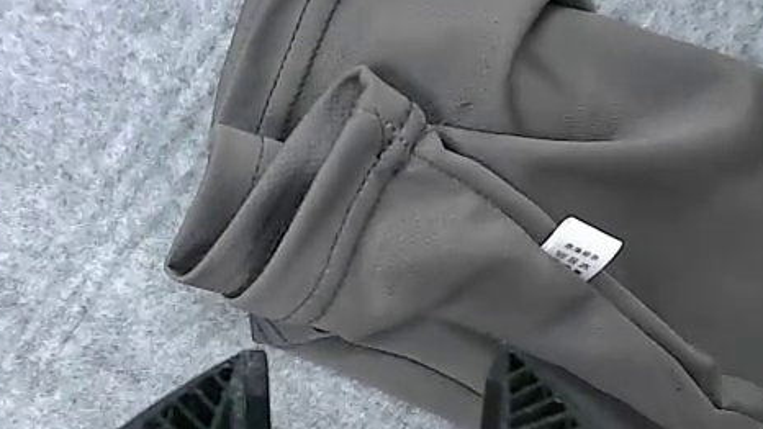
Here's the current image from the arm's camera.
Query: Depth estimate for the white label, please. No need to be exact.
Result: ~18 cm
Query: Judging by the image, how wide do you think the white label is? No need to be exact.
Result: ~1 cm
